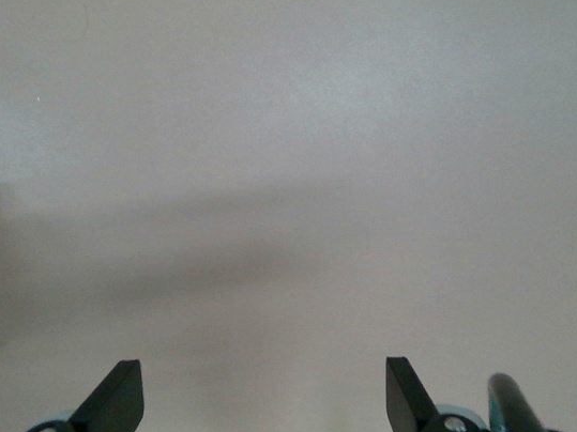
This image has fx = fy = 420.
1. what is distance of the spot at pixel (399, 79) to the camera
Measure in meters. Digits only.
0.555
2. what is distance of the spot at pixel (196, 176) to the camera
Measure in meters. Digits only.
0.586
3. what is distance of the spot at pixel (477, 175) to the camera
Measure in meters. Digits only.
0.577
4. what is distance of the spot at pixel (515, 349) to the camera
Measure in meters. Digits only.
0.624
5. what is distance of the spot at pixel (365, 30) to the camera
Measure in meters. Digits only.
0.544
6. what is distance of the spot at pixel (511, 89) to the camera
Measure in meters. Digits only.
0.554
